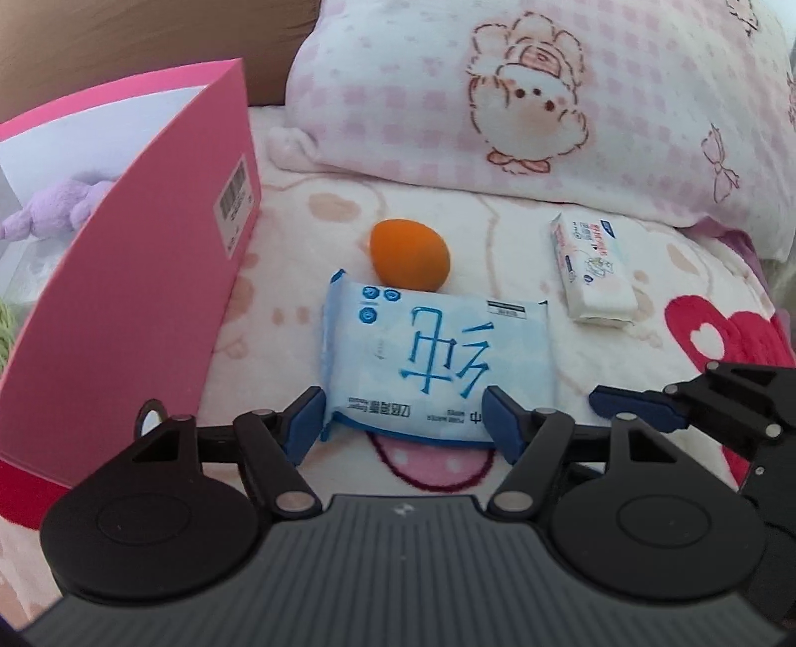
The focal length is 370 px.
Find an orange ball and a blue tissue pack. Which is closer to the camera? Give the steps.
Orange ball: at (410, 257), depth ≈ 18.7 cm
Blue tissue pack: at (410, 362), depth ≈ 16.0 cm
Compare the depths: 16.0 < 18.7
Closer: blue tissue pack
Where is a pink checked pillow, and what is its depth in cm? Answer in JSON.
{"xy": [642, 108], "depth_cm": 23.5}
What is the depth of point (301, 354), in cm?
18.1
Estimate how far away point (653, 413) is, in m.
0.140
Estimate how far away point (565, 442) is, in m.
0.081
